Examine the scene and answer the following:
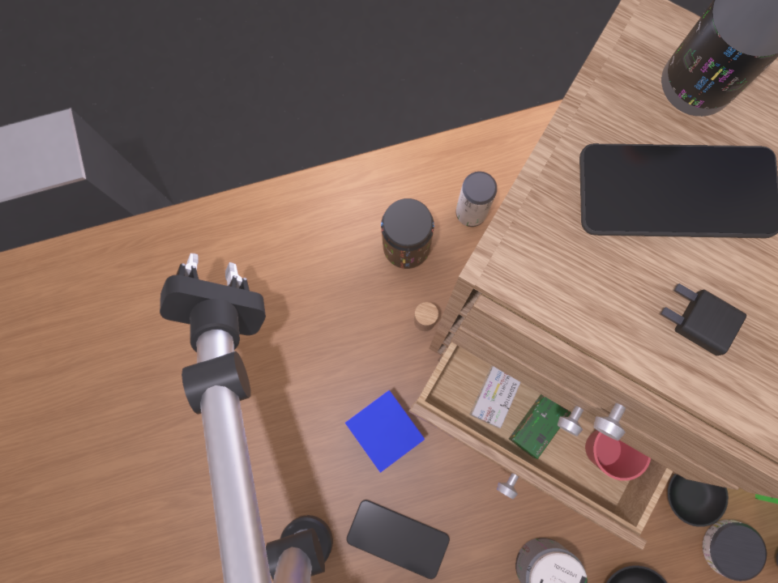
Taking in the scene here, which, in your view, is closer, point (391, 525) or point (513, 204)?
point (513, 204)

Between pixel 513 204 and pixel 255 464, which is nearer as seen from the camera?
pixel 513 204

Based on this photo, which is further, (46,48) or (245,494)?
(46,48)

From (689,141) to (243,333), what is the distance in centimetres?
64.0

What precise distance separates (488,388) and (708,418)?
0.420 metres

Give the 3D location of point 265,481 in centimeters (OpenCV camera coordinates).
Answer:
(-19.7, 30.2, 112.8)

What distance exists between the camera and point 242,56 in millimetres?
2200

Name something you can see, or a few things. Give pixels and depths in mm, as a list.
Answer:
- can [734, 550]: 1066 mm
- plug [707, 321]: 541 mm

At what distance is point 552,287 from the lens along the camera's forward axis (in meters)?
0.567

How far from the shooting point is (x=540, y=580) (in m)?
0.984

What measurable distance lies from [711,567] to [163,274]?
38.95 inches

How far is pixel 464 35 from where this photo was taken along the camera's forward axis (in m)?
2.201

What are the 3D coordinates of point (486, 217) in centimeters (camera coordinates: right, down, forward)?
(16.5, -12.5, 119.9)

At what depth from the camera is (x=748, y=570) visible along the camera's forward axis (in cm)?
106.1

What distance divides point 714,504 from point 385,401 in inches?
21.17

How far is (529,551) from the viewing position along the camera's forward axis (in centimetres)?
105.1

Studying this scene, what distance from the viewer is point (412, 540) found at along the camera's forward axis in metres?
1.101

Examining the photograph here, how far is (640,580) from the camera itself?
1088 mm
